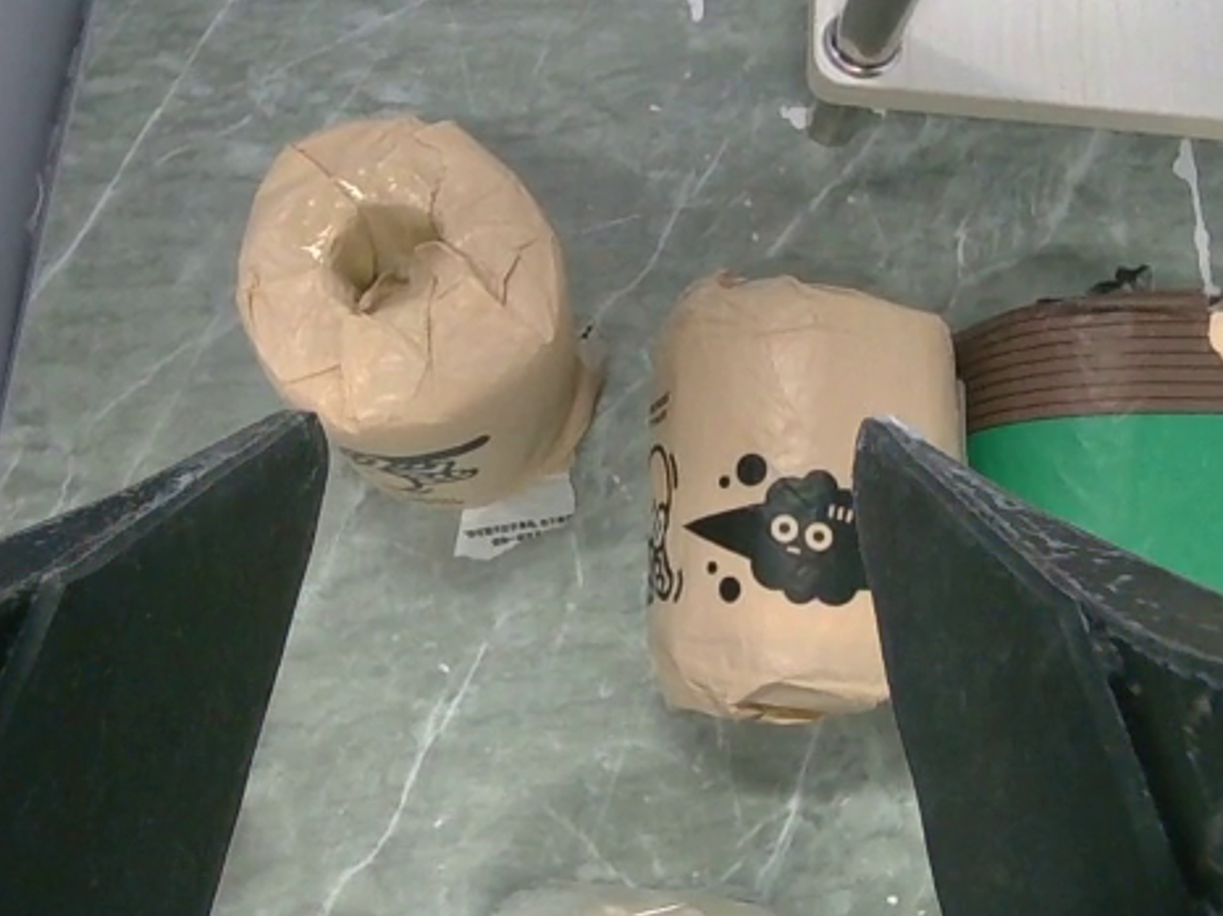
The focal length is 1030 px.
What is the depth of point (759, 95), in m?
0.47
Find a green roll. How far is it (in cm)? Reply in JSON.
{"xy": [1135, 413], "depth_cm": 32.1}
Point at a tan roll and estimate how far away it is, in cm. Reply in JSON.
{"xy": [772, 368], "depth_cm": 32.6}
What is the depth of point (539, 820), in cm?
37.4
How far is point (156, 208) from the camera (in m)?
0.44
